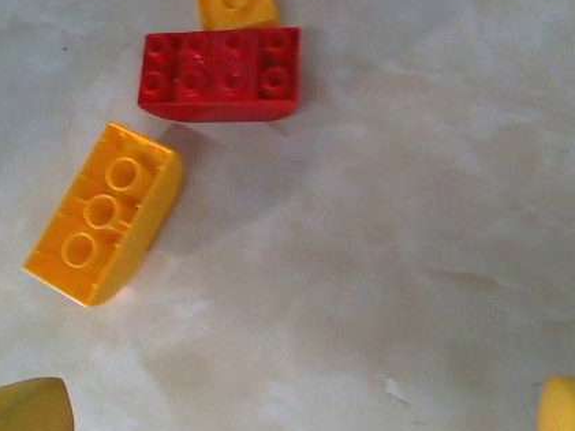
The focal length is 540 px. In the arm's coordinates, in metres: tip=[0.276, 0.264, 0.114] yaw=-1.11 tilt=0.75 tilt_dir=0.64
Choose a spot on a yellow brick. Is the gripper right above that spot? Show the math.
Yellow brick: at (107, 214)
Going straight down, the gripper lands at: (350, 380)
Error right in the picture ~ -0.087 m
Error up in the picture ~ 0.060 m
Picture right, in the arm's axes = (cos(yaw), sin(yaw)) = (cos(-1.11), sin(-1.11)) = (0.445, -0.896)
Picture up, in the arm's axes = (-sin(yaw), cos(yaw)) = (0.896, 0.445)
Move = error right * picture right + error up * picture up = -0.087 * (0.445, -0.896) + 0.060 * (0.896, 0.445) = (0.015, 0.105) m
Goal = tip + move = (0.276, 0.264) + (0.015, 0.105) = (0.291, 0.369) m
Distance to move = sqrt(0.015**2 + 0.105**2) = 0.106 m
Lined up (within 0.02 m)? 0.106 >= 0.02, so no
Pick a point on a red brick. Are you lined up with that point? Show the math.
Red brick: at (221, 74)
Going straight down, the gripper lands at: (350, 380)
Error right in the picture ~ -0.043 m
Error up in the picture ~ 0.112 m
Picture right, in the arm's axes = (cos(yaw), sin(yaw)) = (cos(-1.11), sin(-1.11)) = (0.445, -0.896)
Picture up, in the arm's axes = (-sin(yaw), cos(yaw)) = (0.896, 0.445)
Move = error right * picture right + error up * picture up = -0.043 * (0.445, -0.896) + 0.112 * (0.896, 0.445) = (0.081, 0.088) m
Goal = tip + move = (0.276, 0.264) + (0.081, 0.088) = (0.357, 0.352) m
Distance to move = sqrt(0.081**2 + 0.088**2) = 0.120 m
Lined up (within 0.02 m)? 0.120 >= 0.02, so no
